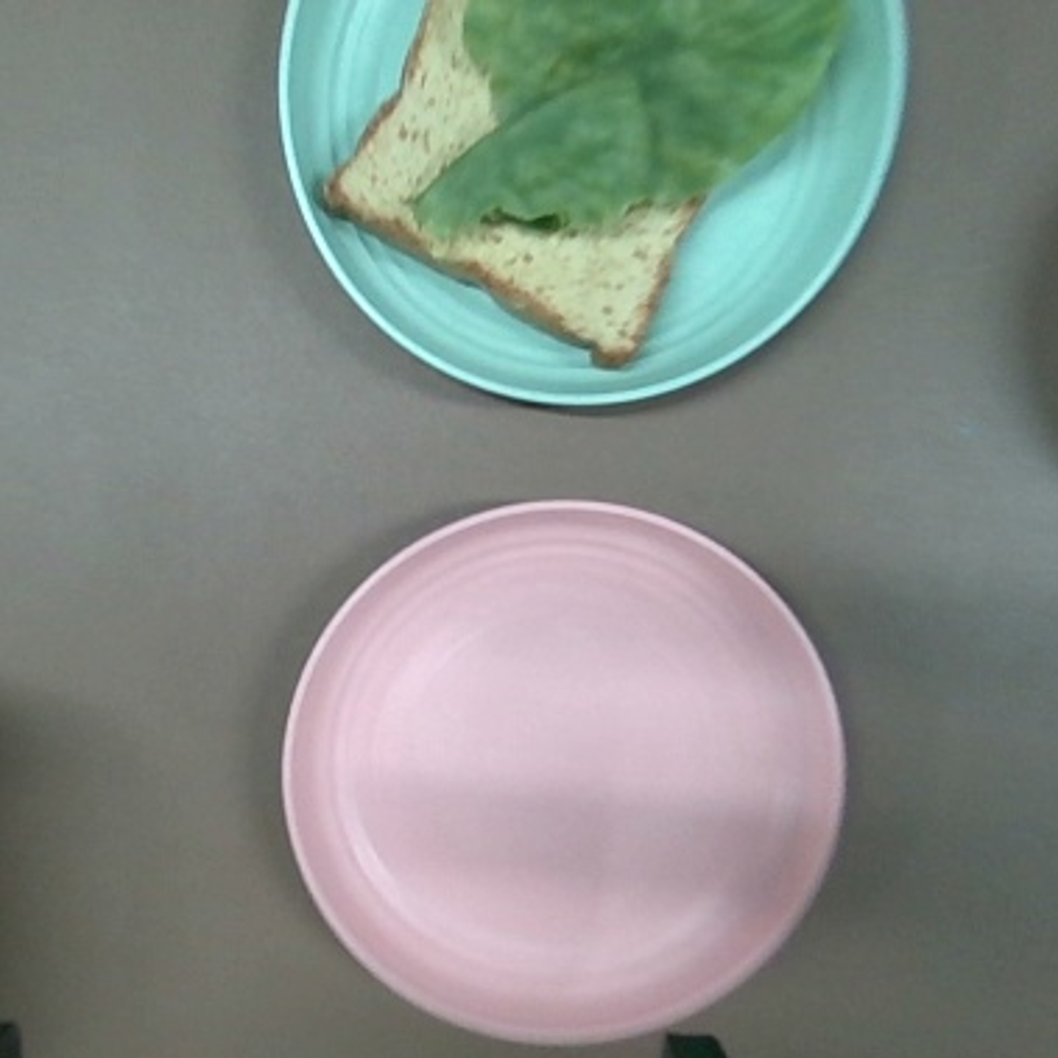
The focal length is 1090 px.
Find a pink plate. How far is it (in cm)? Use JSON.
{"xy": [565, 738], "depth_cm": 40.8}
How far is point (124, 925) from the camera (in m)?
0.431
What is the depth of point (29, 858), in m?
0.428
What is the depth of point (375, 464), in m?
0.395
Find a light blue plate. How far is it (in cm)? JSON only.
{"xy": [771, 238], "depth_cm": 36.2}
